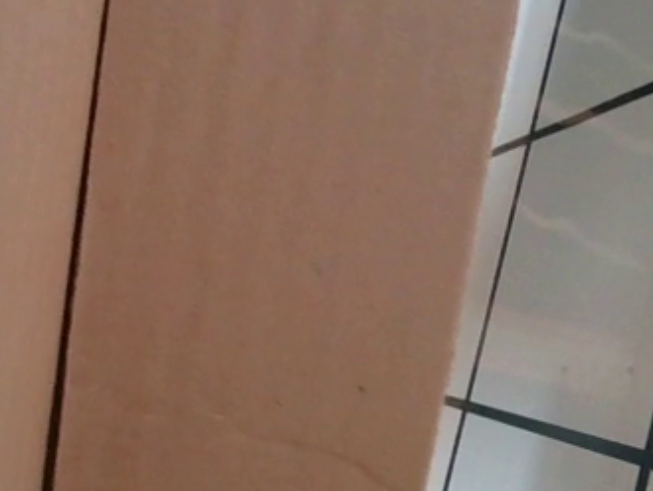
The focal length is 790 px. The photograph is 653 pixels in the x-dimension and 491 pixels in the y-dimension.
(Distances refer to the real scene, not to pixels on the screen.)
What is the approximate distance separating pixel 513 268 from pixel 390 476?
0.21 meters

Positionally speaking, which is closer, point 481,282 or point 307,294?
point 307,294

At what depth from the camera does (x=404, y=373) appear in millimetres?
83

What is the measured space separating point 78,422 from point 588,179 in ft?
0.68

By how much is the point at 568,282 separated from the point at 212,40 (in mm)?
190

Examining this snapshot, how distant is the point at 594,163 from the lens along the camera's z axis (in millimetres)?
250

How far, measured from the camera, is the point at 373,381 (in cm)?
8.2

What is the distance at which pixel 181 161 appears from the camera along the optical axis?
77 millimetres

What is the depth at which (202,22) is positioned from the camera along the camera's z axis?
76 mm

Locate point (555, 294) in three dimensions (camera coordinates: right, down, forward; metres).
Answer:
(0.070, 0.015, 0.249)

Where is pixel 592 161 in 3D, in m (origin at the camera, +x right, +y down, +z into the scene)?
(0.081, -0.025, 0.252)

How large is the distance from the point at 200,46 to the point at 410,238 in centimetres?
2.8

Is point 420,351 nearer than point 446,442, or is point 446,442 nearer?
point 420,351

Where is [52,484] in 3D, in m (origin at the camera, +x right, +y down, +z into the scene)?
(-0.028, 0.025, 0.077)

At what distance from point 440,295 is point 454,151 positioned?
0.048 ft

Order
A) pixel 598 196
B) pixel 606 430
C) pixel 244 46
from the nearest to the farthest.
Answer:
pixel 244 46
pixel 606 430
pixel 598 196

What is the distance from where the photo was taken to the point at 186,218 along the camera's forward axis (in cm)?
7.7

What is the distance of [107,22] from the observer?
7.4 cm

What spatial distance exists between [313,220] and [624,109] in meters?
0.19

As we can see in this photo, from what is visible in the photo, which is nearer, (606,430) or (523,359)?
(606,430)

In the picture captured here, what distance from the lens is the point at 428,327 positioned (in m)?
0.08

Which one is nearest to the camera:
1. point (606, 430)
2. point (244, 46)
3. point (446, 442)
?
point (244, 46)

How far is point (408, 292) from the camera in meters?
0.08
